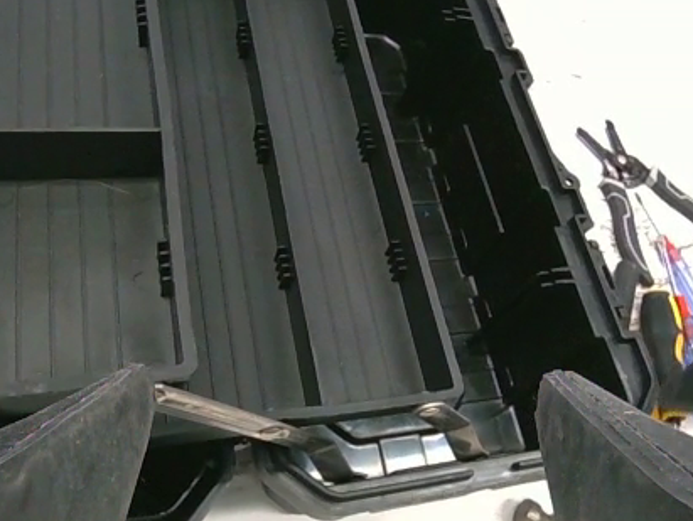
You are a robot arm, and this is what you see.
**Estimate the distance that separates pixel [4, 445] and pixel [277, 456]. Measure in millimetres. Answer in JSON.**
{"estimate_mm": 189}

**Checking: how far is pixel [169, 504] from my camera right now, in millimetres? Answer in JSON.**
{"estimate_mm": 280}

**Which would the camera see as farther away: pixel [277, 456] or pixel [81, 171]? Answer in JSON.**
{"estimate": "pixel [277, 456]"}

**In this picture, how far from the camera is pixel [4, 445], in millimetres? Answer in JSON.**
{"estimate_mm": 99}

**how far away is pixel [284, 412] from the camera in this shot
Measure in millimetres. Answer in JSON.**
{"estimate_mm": 241}

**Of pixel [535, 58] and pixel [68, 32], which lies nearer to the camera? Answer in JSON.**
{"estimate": "pixel [68, 32]"}

